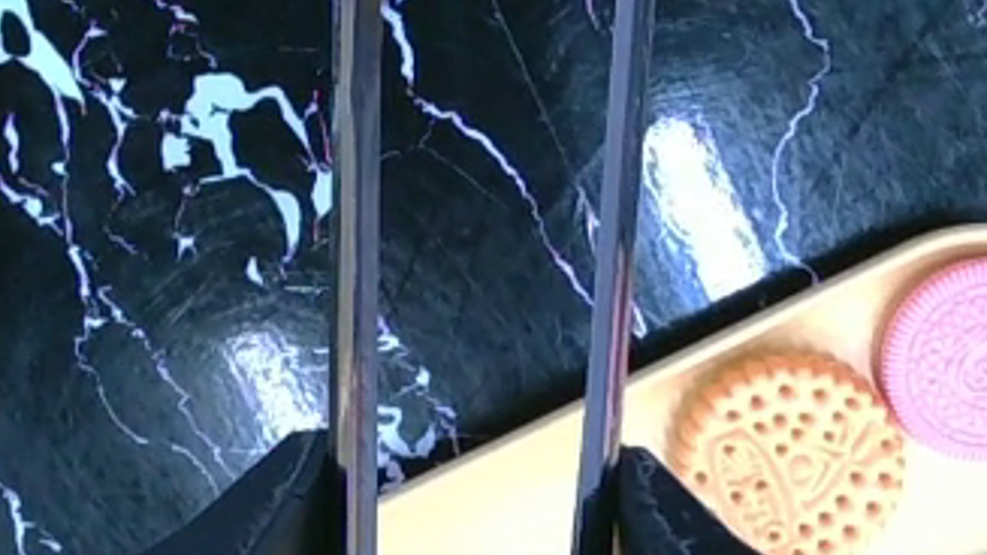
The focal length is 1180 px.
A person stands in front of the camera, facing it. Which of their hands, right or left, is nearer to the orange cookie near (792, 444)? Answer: Left
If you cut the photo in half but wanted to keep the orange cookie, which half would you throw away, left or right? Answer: Left
